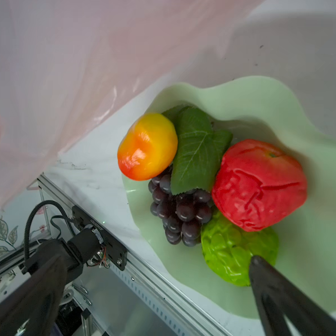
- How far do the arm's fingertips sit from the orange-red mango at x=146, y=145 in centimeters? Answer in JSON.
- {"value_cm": 8.9}
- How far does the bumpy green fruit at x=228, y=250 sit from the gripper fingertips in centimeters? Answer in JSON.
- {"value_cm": 10.2}
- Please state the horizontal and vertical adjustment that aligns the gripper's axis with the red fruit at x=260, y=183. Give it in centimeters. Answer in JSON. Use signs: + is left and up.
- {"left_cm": -8.1, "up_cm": 0.8}
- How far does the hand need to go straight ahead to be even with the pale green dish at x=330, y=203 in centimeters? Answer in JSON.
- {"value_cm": 4.7}
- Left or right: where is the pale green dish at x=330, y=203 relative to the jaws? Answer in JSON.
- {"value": "right"}
